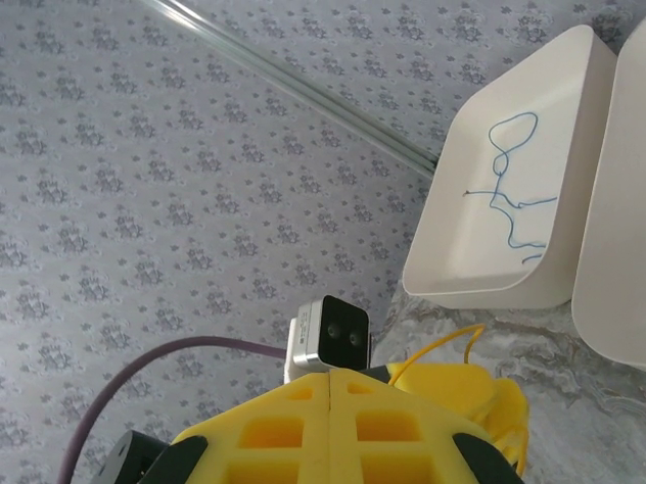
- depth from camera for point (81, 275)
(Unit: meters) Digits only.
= 0.647
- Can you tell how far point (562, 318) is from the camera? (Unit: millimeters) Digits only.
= 418
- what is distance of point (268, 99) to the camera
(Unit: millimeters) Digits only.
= 813
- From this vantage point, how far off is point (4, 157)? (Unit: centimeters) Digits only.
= 63.4
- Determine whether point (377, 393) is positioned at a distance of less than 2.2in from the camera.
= nope
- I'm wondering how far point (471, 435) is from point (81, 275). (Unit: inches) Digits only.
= 28.3
